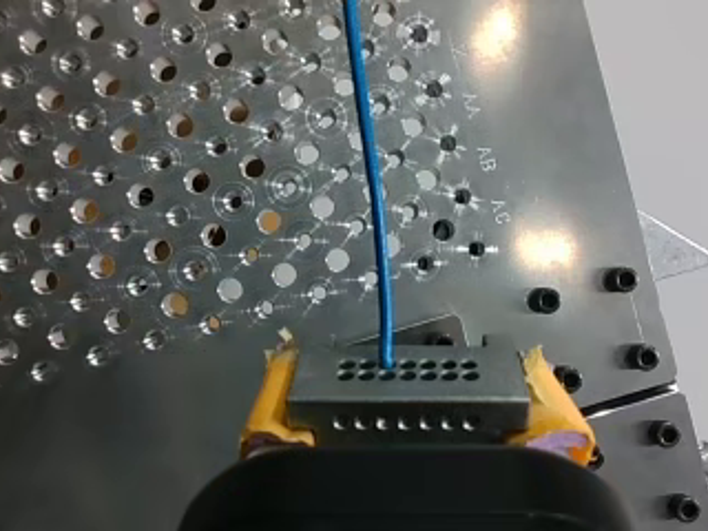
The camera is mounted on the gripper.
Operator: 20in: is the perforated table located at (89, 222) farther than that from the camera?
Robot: no
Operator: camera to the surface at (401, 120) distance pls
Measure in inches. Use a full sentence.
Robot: Measured from the camera, the surface at (401, 120) is 9.5in away.
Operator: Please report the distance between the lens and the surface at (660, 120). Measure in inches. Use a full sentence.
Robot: The distance between the lens and the surface at (660, 120) is 10.1in.
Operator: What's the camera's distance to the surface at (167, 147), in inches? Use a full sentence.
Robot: Looking through the camera, the surface at (167, 147) is about 9.5in away.
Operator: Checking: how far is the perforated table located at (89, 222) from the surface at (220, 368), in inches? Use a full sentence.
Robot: distance from the perforated table located at (89, 222) to the surface at (220, 368) is roughly 2.7in
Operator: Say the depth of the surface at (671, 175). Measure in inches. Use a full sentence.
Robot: The surface at (671, 175) appears at a camera distance of 10.2in.
